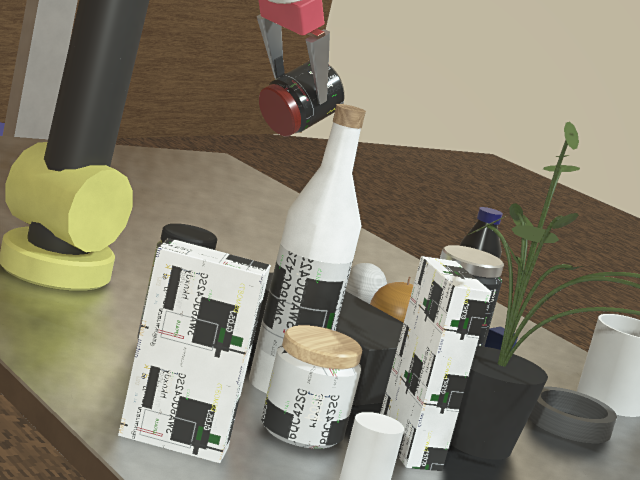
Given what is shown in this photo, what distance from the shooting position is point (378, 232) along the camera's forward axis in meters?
5.512

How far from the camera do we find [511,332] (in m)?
1.433

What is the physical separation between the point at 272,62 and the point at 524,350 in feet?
1.691

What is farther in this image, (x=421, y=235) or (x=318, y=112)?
(x=421, y=235)

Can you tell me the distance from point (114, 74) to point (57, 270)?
23.0cm

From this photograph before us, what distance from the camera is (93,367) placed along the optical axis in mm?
1429

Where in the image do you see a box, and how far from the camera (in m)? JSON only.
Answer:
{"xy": [193, 349], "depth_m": 1.257}

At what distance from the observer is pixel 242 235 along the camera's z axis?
2042mm

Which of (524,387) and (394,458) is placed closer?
(394,458)

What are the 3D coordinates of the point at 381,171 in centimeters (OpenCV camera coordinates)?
(28.5, -31.8, 666.7)

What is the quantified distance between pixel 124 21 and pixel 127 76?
0.066 meters

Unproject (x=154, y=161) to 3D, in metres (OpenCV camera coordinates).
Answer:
(-0.272, -0.129, 2.360)

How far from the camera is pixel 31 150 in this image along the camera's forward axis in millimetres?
1661

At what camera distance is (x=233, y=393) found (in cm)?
126.2

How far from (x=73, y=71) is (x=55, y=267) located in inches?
8.70

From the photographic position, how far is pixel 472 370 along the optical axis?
1411 mm

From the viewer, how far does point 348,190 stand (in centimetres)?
143.4

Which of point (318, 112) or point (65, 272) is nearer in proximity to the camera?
point (65, 272)

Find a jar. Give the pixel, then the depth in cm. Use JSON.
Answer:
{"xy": [312, 387], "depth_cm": 133.7}
